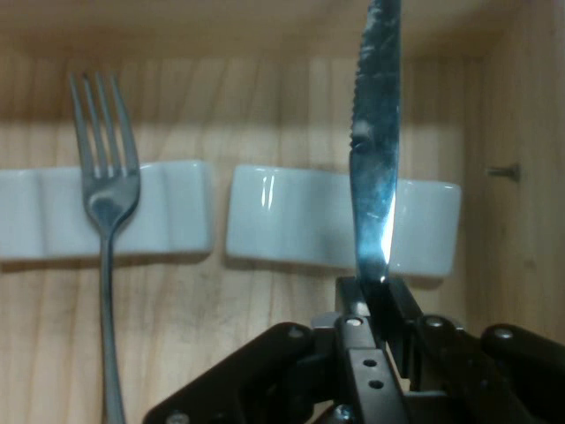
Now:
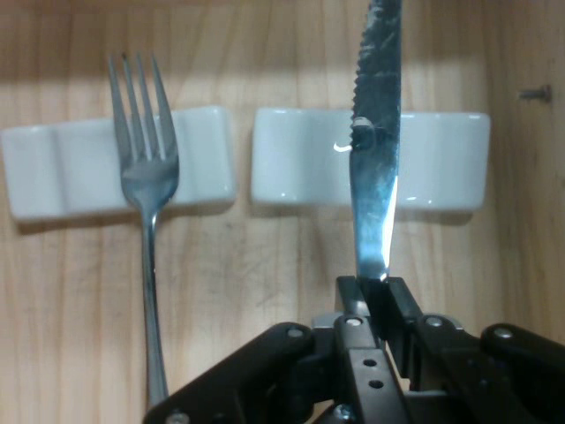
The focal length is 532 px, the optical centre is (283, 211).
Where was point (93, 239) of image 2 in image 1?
[70, 281]
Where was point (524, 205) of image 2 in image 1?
[493, 275]
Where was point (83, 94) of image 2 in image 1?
[72, 139]
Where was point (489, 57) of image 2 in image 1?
[468, 127]
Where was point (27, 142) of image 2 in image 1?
[13, 185]
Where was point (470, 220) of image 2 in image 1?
[440, 285]
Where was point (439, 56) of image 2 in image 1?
[418, 122]
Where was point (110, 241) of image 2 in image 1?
[87, 284]
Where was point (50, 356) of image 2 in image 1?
[21, 394]
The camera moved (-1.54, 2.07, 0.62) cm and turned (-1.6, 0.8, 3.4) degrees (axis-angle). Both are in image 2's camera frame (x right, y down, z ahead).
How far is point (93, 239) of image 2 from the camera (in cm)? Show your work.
Match in image 1: (70, 281)
Lens distortion: small
With the camera's turn undone = (70, 281) rotated by (1.6, -0.8, -3.4) degrees = (66, 279)
Parallax in y = 279 − 239 = 40 px
Pixels from centre = 279 − 211 = 68 px
Depth = (focal length × move down − pixels from centre × move ahead) ÷ parallax = (532 × 2.07 − 68 × 0.62) ÷ 40 = (1101.24 − 42.16) ÷ 40 = 1059.08 ÷ 40 = 26.5 cm
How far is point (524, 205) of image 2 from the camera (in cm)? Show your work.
Match in image 1: (493, 275)
Lens distortion: small
With the camera's turn undone = (493, 275) rotated by (1.6, -0.8, -3.4) degrees = (487, 247)
Parallax in y = 247 − 205 = 42 px
Pixels from centre = 247 − 211 = 36 px
Depth = (focal length × move down − pixels from centre × move ahead) ÷ parallax = (532 × 2.07 − 36 × 0.62) ÷ 42 = (1101.24 − 22.32) ÷ 42 = 1078.92 ÷ 42 = 25.7 cm
